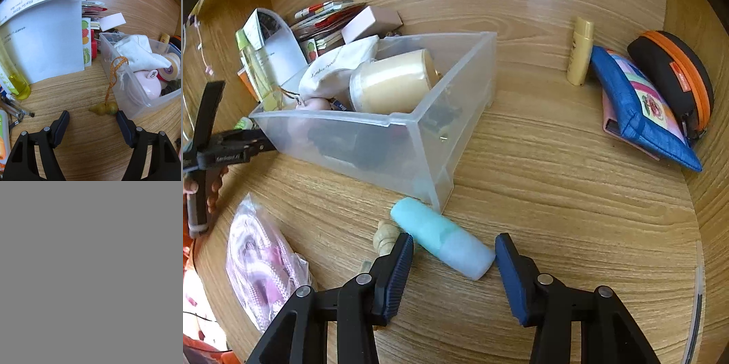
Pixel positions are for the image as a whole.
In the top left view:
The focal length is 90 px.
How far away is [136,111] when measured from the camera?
76 millimetres

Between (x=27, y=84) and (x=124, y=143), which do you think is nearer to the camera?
(x=124, y=143)

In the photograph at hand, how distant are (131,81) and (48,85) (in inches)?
5.85

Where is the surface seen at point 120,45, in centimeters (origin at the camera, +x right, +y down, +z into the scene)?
(4.8, -7.2, 11.7)

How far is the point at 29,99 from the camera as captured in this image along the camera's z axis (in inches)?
5.45

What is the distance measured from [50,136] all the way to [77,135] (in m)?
0.046

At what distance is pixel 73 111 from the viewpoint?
12.7 centimetres

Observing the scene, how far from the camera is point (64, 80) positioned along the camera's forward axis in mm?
165

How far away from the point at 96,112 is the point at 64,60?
108 mm

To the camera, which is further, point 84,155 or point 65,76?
point 65,76

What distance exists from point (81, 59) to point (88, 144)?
0.479 feet

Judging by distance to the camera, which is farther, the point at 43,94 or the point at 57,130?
the point at 43,94

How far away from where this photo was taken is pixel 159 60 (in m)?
0.099

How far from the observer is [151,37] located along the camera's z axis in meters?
0.259

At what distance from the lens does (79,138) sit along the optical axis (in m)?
0.103

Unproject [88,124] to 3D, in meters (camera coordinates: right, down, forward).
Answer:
(-0.003, 0.049, 0.114)

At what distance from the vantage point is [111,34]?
0.474ft
